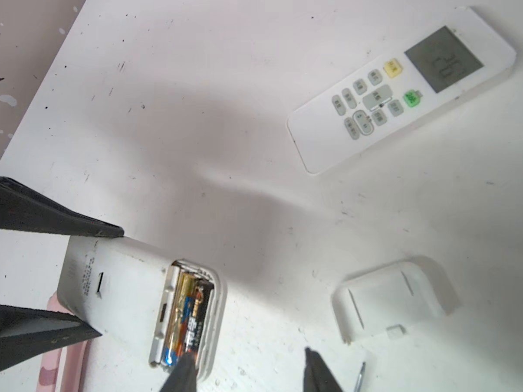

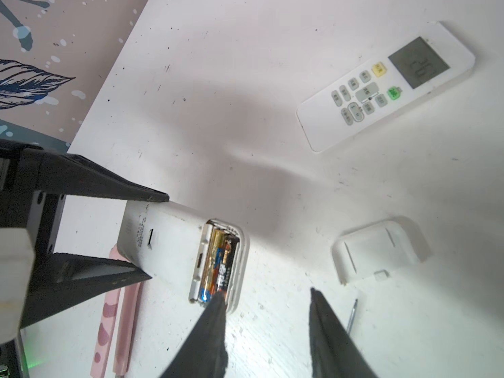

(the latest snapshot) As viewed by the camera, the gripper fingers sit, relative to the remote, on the left.
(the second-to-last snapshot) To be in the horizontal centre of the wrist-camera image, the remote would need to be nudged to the left.
